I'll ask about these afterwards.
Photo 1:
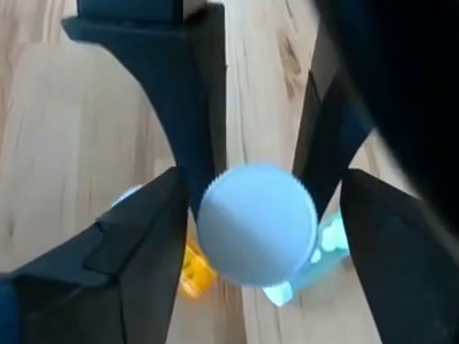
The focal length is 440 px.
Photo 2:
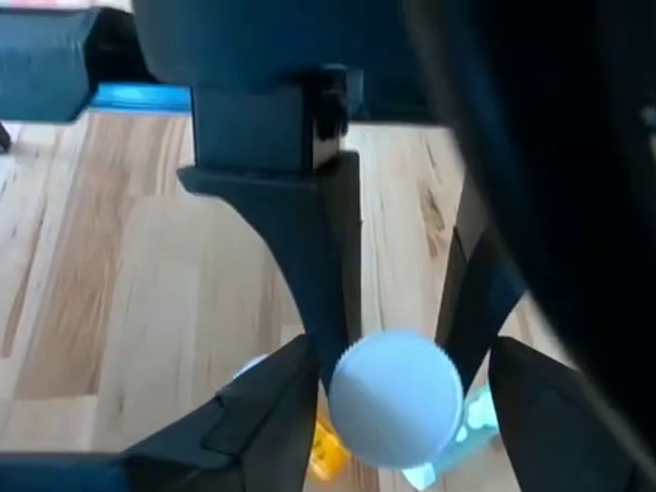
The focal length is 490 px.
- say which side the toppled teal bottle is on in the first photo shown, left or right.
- Right
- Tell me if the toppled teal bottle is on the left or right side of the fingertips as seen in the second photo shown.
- Right
